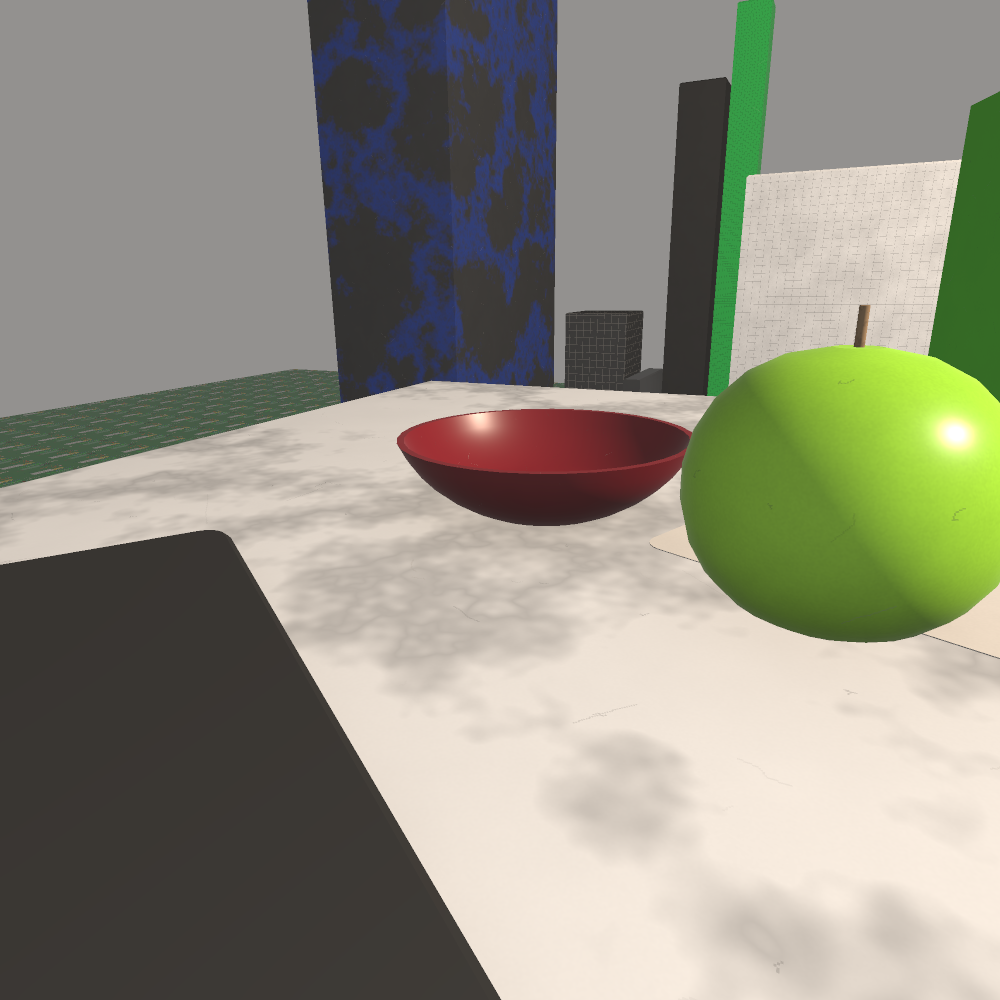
the depth at the bowl @ (x=545, y=452)? In centimeters, please. No need to be exact. Format: JSON
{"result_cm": 34}
Does the spot at (x=549, y=762) fall at a range of less than 30 cm from the camera? Format: JSON
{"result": true}
Measure the spot at (x=690, y=509) to the bowl @ (x=545, y=452), straight line. In centimeters, please. No need to be exact. Format: JSON
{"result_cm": 16}
Judging from the image, how far is the spot at (x=549, y=762) from the spot at (x=506, y=1)? In centimeters, please. No need to be exact. Format: JSON
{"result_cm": 181}
So how far away from us is the spot at (x=506, y=1) in this picture? In centimeters, please. No need to be exact. Format: JSON
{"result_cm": 153}
